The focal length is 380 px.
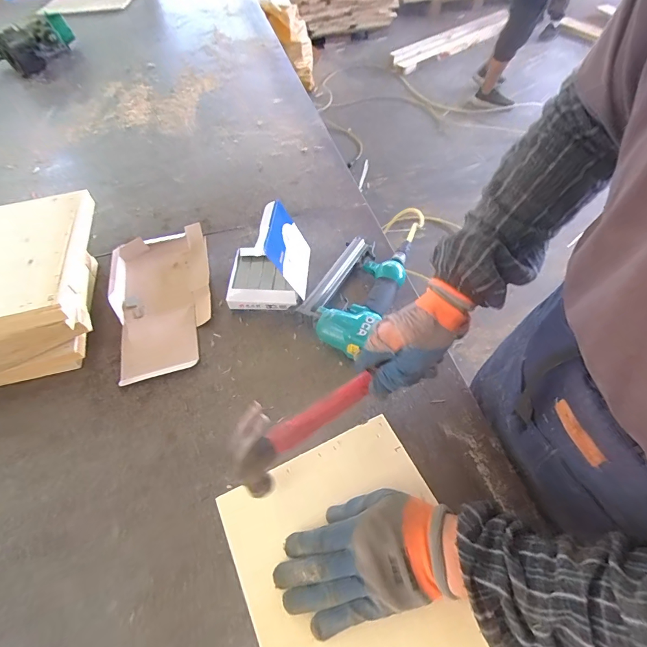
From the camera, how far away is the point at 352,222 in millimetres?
759

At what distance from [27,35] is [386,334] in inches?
62.49

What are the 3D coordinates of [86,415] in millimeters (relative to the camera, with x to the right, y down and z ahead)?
(-340, 132, 550)

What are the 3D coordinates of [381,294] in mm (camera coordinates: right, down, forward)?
(93, -47, 615)

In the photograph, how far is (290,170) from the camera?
0.869 meters

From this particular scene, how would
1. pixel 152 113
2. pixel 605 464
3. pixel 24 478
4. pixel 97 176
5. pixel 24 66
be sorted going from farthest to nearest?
pixel 24 66
pixel 152 113
pixel 97 176
pixel 24 478
pixel 605 464

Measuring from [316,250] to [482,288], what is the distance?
0.380m

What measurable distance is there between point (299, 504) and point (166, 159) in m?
0.824

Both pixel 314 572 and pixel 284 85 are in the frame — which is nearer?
pixel 314 572

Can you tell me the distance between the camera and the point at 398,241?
1.771 meters

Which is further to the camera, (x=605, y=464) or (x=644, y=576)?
(x=605, y=464)

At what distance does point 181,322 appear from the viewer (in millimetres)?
639

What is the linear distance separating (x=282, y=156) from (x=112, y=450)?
70.7 cm

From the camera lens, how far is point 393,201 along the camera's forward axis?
6.617ft

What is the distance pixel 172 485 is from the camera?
19.28 inches

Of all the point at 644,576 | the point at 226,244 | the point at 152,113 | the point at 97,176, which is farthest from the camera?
the point at 152,113

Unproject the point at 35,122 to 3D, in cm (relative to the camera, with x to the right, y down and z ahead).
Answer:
(-78.0, -54.4, 104.0)

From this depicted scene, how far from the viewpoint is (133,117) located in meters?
1.042

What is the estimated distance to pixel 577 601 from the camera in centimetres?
26.4

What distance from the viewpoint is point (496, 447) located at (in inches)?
19.91

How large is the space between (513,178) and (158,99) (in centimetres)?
106.1

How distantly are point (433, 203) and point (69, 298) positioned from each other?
6.037 feet

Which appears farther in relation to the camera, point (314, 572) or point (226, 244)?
point (226, 244)
